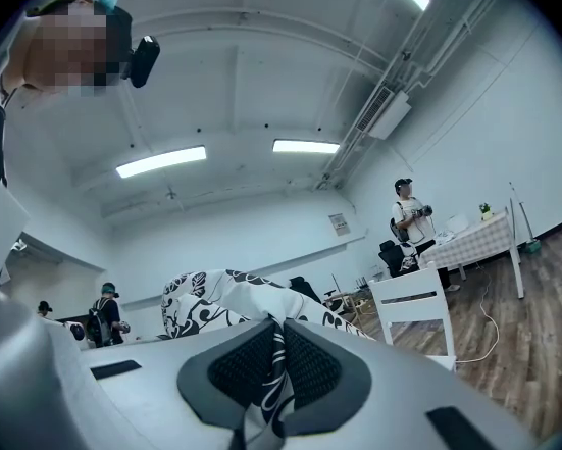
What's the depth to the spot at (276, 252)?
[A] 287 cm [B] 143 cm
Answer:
A
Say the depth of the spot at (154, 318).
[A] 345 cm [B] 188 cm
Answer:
B
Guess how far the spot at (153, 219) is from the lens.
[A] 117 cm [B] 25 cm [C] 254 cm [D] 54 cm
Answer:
C
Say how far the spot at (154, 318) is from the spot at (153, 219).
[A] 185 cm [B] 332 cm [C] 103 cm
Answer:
A
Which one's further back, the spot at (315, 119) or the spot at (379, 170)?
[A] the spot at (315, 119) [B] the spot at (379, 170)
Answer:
B
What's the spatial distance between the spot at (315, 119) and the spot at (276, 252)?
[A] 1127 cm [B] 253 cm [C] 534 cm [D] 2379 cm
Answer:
B
